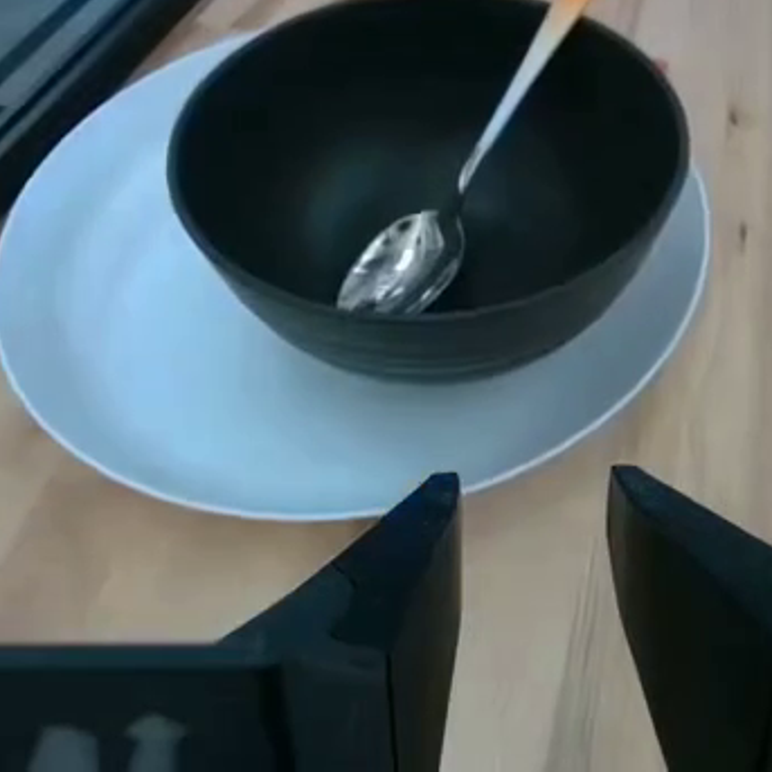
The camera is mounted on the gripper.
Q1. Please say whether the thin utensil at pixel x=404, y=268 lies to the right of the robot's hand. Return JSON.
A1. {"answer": false}

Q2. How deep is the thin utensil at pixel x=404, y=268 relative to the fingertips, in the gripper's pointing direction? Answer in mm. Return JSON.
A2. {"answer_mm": 136}

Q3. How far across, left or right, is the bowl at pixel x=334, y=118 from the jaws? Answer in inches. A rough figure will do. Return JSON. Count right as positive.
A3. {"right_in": -2}

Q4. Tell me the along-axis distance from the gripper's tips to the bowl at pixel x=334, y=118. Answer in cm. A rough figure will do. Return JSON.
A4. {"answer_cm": 19}

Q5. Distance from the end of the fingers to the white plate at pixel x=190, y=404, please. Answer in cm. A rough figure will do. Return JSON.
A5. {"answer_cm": 17}

